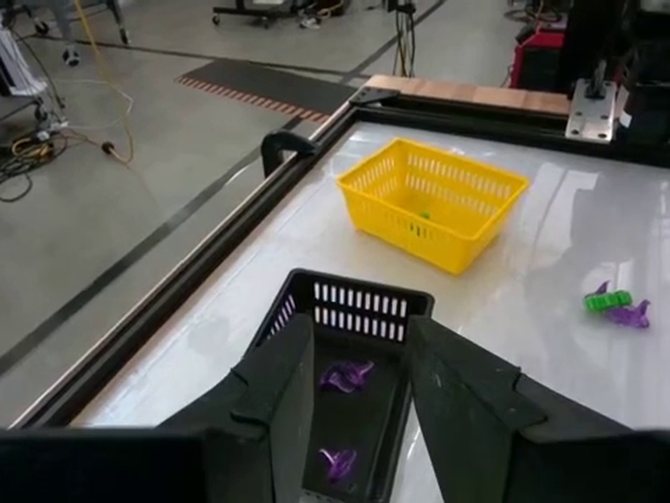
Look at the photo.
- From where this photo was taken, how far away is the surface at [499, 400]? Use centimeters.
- Approx. 6.6 cm
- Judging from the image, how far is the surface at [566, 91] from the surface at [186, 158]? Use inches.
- Approx. 79.0 in
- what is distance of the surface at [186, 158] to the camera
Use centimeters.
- Approx. 235.7 cm
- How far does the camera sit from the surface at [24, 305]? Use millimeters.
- Approx. 1627 mm
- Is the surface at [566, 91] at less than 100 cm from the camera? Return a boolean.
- True
